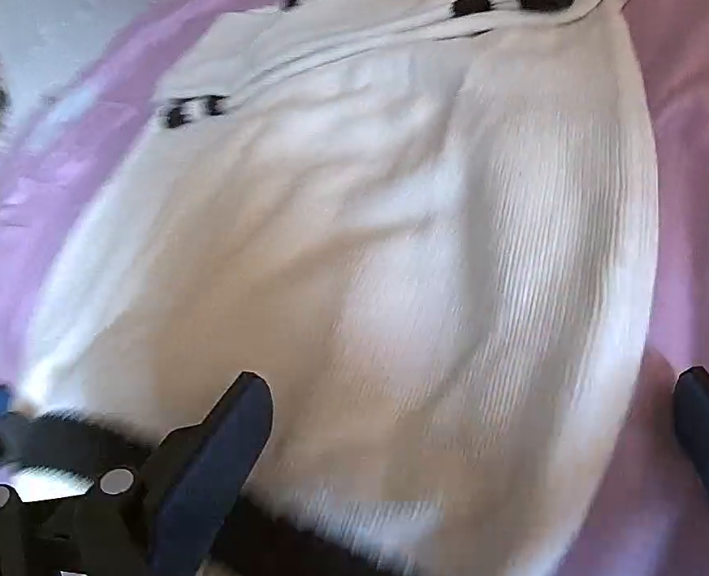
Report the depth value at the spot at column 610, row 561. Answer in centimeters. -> Its depth is about 8 cm.
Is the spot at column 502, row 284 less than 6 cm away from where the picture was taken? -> No
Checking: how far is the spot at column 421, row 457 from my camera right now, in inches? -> The spot at column 421, row 457 sits about 5 in away.
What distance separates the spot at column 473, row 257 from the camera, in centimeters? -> Maybe 14 cm.
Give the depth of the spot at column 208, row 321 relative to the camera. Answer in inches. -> I'd say 7 in.
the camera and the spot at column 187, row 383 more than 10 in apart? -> No
